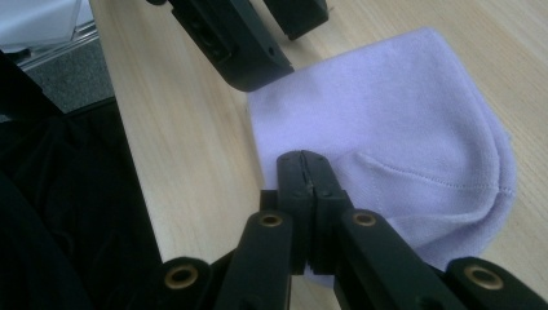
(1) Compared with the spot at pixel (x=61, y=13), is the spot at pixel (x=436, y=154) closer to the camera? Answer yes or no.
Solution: Yes.
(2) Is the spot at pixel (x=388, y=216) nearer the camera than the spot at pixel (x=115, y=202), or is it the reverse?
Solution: spot at pixel (x=388, y=216)
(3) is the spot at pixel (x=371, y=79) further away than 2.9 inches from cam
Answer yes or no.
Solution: Yes.
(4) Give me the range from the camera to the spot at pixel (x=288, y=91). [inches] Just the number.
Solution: 5.1
